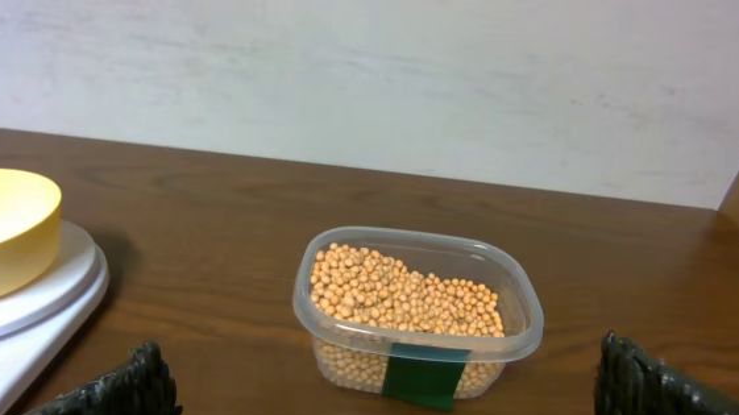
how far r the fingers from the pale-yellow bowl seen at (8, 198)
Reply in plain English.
The pale-yellow bowl lies roughly 35.5 cm from the fingertips.

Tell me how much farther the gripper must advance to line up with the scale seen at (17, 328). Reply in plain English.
The approach depth from the fingertips to the scale is about 14.5 cm.

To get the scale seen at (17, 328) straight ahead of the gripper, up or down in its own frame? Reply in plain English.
For pointing at the scale seen at (17, 328), the required vertical shift in the tool frame is down.

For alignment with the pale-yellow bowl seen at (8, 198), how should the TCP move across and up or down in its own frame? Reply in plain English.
To center the pale-yellow bowl seen at (8, 198) on the tool axis, the gripper moves 27.4 cm left and 3.5 cm down.

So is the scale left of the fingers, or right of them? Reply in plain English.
Relative to my fingers, the scale is on my left.

